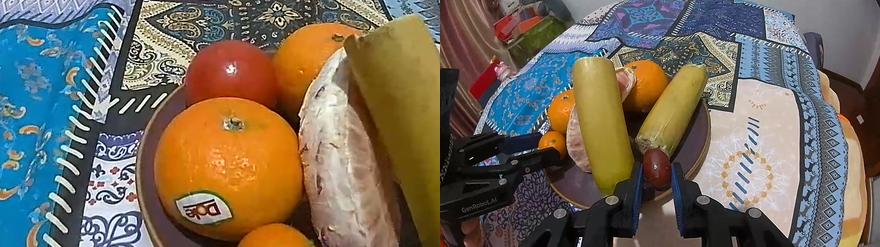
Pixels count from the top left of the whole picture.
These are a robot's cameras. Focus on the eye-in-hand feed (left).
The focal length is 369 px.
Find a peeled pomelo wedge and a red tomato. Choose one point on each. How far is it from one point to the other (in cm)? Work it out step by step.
Peeled pomelo wedge: at (349, 186), depth ≈ 12.8 cm
Red tomato: at (230, 74), depth ≈ 16.7 cm
Offset in the image plane ≈ 6.9 cm
Depth offset = 16.7 - 12.8 = 3.9 cm
Straight-line distance = √(offset in the image plane² + depth offset²) = √(6.9² + 3.9²) = 7.9 cm
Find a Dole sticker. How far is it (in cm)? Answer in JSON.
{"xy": [204, 209], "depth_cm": 12.5}
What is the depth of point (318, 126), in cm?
13.4
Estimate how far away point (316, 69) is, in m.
0.172
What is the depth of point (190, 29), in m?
0.258
